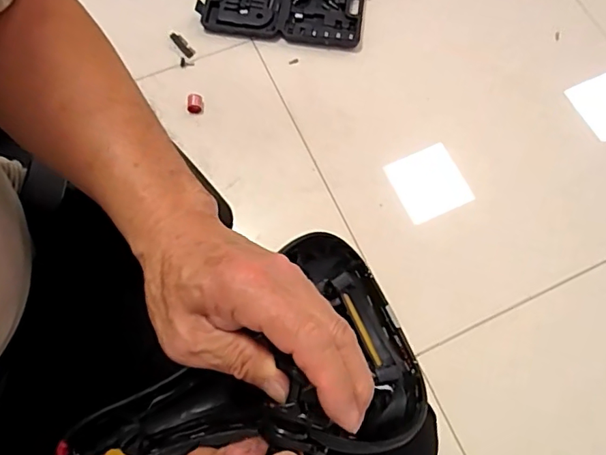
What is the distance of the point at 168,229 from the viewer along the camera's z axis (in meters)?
0.303

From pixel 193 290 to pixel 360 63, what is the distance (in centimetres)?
101.3

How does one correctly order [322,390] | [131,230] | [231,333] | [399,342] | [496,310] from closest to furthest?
1. [322,390]
2. [231,333]
3. [131,230]
4. [399,342]
5. [496,310]

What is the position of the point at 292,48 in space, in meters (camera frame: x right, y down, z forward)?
(-0.024, -0.426, 1.189)

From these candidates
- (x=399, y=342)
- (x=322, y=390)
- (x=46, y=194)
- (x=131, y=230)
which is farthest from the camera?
(x=46, y=194)

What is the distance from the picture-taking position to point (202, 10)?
118.4 centimetres

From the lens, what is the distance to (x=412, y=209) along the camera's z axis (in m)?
1.069

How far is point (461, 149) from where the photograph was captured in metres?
1.101

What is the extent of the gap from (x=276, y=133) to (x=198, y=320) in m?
0.895

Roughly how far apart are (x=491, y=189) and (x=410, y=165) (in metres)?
0.180

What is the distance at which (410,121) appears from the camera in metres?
1.114

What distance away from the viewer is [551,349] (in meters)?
0.968

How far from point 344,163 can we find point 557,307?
0.511 metres

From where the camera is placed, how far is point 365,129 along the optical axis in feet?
3.601

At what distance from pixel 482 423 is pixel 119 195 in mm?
831

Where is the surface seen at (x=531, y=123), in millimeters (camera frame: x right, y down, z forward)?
(518, -236, 1143)

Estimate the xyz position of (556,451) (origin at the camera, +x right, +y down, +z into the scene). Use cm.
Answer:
(44.6, 39.3, 91.4)

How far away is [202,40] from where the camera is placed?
3.893 feet

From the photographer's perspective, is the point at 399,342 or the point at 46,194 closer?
the point at 399,342

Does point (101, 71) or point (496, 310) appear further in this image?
point (496, 310)

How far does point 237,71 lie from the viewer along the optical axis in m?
1.168

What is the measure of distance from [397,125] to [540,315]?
47.9cm

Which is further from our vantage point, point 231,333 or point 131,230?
point 131,230
